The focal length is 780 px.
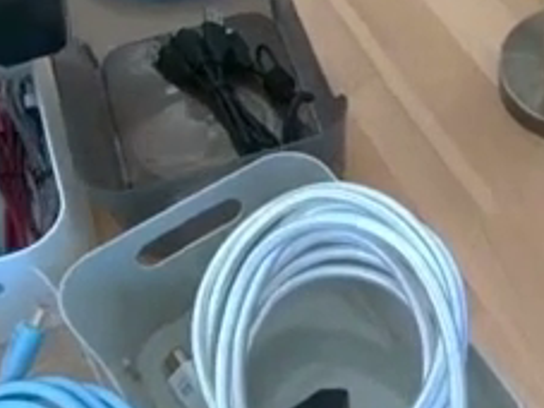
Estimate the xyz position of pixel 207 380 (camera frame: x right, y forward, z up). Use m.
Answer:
(-0.029, 0.375, -0.083)

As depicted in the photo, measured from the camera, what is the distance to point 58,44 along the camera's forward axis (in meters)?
0.425

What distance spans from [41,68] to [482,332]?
0.288 metres

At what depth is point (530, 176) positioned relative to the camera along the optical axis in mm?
463

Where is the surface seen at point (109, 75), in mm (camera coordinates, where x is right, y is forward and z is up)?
(-101, 557, 82)

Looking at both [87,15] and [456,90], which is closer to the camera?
[456,90]

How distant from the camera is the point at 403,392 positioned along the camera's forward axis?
15.57 inches

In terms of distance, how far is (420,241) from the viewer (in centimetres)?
32.8

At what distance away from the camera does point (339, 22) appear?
559 mm

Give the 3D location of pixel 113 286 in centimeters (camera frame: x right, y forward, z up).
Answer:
(-7.4, 40.3, -4.1)

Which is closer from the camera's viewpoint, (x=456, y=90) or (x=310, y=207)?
(x=310, y=207)

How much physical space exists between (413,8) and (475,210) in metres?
0.172

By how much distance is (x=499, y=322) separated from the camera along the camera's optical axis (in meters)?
0.415

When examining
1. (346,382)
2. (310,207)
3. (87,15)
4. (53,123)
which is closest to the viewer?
(310,207)

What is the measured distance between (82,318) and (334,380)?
0.126 m

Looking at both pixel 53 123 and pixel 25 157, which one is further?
pixel 25 157

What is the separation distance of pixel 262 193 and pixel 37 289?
0.393ft

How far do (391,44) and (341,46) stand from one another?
3.4 cm

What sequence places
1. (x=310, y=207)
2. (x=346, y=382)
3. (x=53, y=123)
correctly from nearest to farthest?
(x=310, y=207) < (x=346, y=382) < (x=53, y=123)

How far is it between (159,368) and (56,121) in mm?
142

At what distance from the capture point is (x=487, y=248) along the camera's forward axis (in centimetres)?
44.1

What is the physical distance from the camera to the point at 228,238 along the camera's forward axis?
0.383 metres

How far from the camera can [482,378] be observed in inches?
12.79
